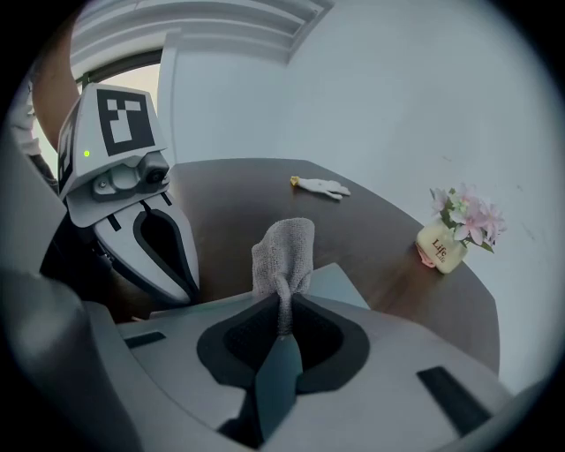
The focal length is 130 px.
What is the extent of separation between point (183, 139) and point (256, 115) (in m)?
0.49

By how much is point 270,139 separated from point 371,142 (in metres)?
0.64

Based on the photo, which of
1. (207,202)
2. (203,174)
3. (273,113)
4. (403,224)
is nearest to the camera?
(207,202)

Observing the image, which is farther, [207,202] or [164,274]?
[207,202]

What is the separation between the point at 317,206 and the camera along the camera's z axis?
33.7 centimetres

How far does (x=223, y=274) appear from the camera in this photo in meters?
0.15

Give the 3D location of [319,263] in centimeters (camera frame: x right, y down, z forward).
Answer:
(4.9, 5.3, 18.8)

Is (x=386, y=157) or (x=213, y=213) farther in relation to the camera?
(x=386, y=157)

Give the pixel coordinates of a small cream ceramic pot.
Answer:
[441,248]

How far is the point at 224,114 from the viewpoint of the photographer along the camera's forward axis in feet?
2.18

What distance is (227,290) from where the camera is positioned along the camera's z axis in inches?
5.41

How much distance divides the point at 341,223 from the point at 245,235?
203mm

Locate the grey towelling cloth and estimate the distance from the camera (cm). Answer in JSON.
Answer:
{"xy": [284, 252], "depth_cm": 12.3}

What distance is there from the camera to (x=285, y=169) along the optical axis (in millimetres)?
599

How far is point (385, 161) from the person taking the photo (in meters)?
0.47

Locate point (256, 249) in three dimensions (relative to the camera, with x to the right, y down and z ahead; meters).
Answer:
(-0.032, 0.024, 0.143)

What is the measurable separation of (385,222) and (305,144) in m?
0.84

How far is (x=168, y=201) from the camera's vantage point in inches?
4.61

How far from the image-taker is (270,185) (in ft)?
1.33
